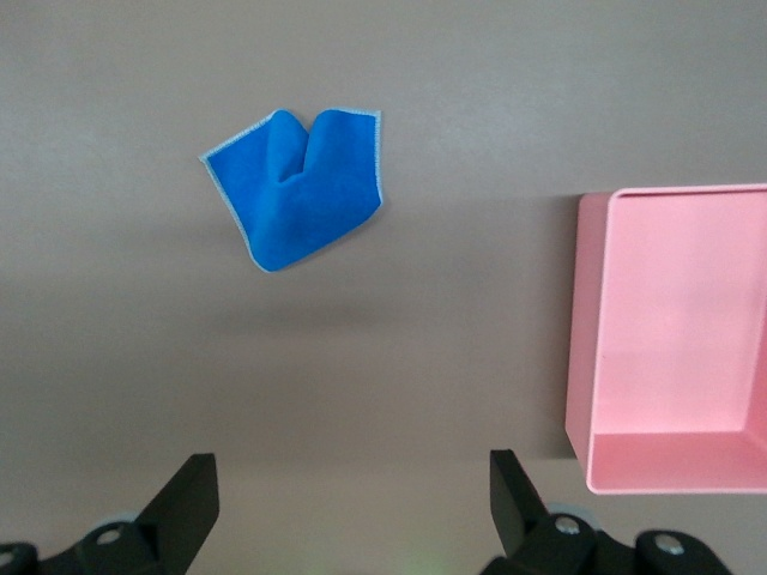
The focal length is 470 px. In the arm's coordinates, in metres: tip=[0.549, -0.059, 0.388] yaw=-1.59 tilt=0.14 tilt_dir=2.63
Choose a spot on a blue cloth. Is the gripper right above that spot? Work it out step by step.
Blue cloth: at (296, 188)
Going straight down, the gripper lands at: (395, 260)
Error right in the picture: about -0.093 m
Error up in the picture: about 0.085 m
Picture right, in the arm's axes = (cos(yaw), sin(yaw)) = (cos(-1.59), sin(-1.59)) = (-0.019, -1.000)
Picture up, in the arm's axes = (-sin(yaw), cos(yaw)) = (1.000, -0.019)
Move = error right * picture right + error up * picture up = -0.093 * (-0.019, -1.000) + 0.085 * (1.000, -0.019) = (0.087, 0.091) m
Target = tip + move = (0.549, -0.059) + (0.087, 0.091) = (0.636, 0.032) m
Length of the move = sqrt(0.087^2 + 0.091^2) = 0.126 m
Lined up (within 0.02 m)? 0.126 >= 0.02, so no
